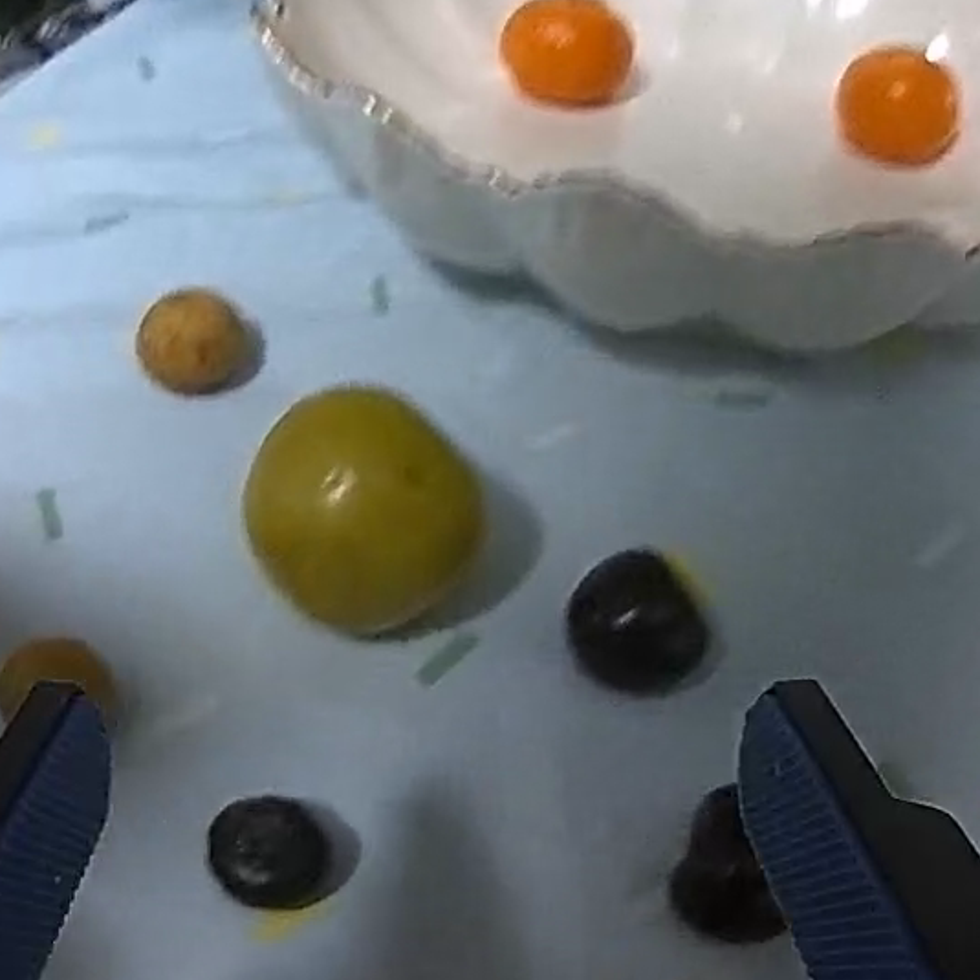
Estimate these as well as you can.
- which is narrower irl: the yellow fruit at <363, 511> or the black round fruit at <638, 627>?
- The black round fruit.
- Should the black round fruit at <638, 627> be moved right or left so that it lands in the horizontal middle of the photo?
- Left.
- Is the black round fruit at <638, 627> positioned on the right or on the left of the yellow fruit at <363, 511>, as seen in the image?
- Right.
